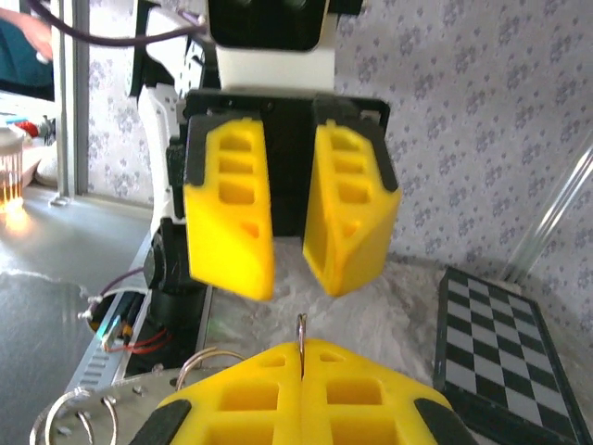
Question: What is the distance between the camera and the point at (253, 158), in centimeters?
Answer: Around 12.0 centimeters.

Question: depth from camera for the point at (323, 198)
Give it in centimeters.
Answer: I'd say 11.5 centimeters.

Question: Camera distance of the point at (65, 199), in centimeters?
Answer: Its depth is about 66.5 centimeters.

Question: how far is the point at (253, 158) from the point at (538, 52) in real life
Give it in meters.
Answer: About 0.786 meters, straight-line.

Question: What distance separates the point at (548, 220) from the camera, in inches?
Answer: The depth is 32.9 inches.

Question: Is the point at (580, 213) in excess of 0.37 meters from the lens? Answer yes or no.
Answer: Yes

